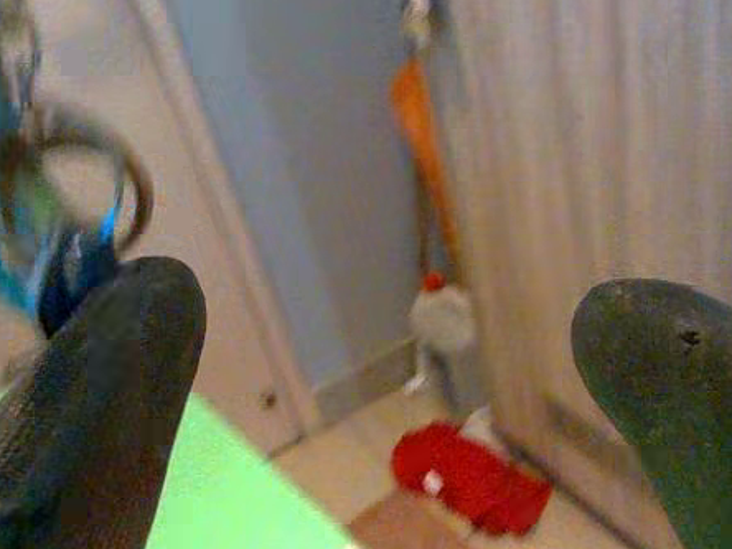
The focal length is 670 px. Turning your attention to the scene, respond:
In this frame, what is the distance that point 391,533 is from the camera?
102.3 cm

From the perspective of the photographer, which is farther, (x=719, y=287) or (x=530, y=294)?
(x=530, y=294)

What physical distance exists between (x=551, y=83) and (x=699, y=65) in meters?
0.166

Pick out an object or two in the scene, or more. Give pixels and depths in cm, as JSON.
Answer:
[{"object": "red crumpled cloth", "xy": [472, 478], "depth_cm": 103.8}]

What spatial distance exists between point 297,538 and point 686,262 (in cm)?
39.6

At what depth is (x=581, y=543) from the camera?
92.6cm

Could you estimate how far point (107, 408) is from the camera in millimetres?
69

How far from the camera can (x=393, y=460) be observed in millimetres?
1138

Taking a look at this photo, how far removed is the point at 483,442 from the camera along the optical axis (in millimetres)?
1096

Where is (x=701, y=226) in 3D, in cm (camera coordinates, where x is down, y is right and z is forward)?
(-3.9, 27.3, 54.3)

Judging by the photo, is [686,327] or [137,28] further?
[137,28]

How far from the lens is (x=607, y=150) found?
600 millimetres

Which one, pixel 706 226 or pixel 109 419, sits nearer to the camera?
pixel 109 419

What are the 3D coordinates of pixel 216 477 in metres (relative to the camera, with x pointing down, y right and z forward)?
(0.148, -0.109, 0.483)

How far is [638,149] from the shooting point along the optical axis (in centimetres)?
56.6

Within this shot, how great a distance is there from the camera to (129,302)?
8.4 cm

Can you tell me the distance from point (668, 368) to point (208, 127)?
0.988 m
